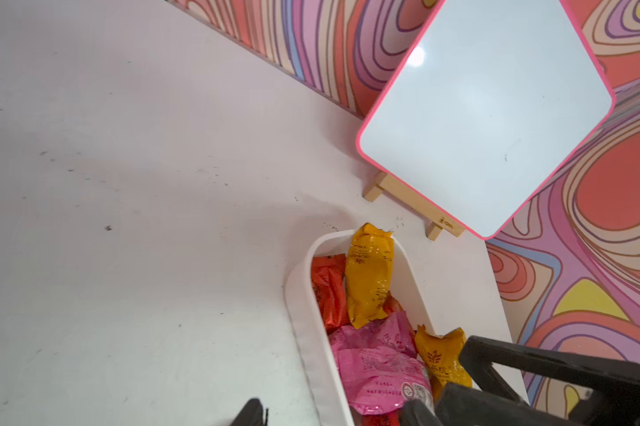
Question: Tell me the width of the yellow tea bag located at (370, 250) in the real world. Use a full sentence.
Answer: The true width of the yellow tea bag located at (370, 250) is 0.051 m.

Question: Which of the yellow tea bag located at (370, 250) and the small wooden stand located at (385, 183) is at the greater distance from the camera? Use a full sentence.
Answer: Between the small wooden stand located at (385, 183) and the yellow tea bag located at (370, 250), the one that lies farther from the camera is the small wooden stand.

